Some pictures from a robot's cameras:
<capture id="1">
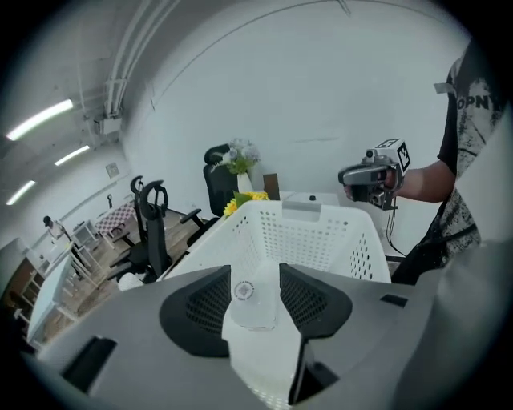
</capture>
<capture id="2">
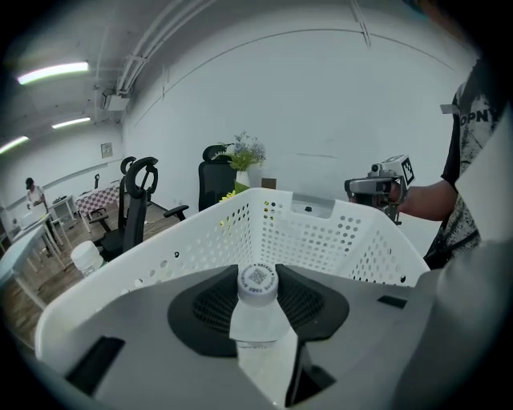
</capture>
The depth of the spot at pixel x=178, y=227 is 4.9 inches.
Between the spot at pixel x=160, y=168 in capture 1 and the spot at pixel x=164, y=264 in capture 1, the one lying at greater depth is the spot at pixel x=160, y=168 in capture 1.
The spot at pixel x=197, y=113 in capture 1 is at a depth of 40.0 inches.
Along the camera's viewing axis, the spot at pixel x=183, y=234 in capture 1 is 74.9 inches out.
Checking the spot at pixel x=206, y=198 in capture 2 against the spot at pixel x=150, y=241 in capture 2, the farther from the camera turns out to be the spot at pixel x=206, y=198 in capture 2.
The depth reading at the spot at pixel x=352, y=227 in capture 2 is 7.4 inches.
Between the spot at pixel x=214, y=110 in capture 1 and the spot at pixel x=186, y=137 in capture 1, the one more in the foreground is the spot at pixel x=214, y=110 in capture 1.
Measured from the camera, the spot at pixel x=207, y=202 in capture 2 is 45.1 inches away.
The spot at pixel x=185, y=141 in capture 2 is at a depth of 51.9 inches.
